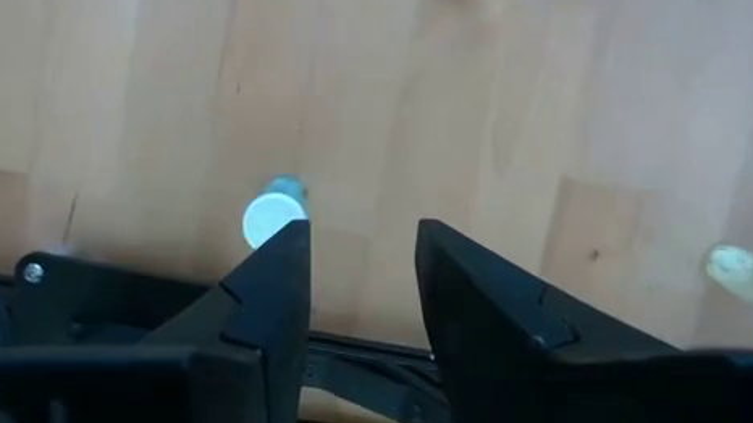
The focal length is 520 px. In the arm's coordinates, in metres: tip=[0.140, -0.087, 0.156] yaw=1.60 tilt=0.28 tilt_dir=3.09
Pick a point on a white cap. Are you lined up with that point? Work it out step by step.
White cap: at (273, 209)
Where the gripper would land: (326, 170)
Offset right in the image ≈ -0.024 m
Offset up in the image ≈ -0.010 m
Image right, in the arm's axes = (cos(yaw), sin(yaw)) = (cos(1.60), sin(1.60)) = (-0.029, 1.000)
Image up, in the arm's axes = (-sin(yaw), cos(yaw)) = (-1.000, -0.029)
Move = offset right × image right + offset up × image up = -0.024 × (-0.029, 1.000) + (-0.010) × (-1.000, -0.029) = (0.011, -0.024) m
Goal = tip + move = (0.140, -0.087) + (0.011, -0.024) = (0.151, -0.111) m
Length of the move = √(0.011² + (-0.024)²) = 0.026 m
Lined up (within 0.02 m)? 0.026 ≥ 0.02, so no
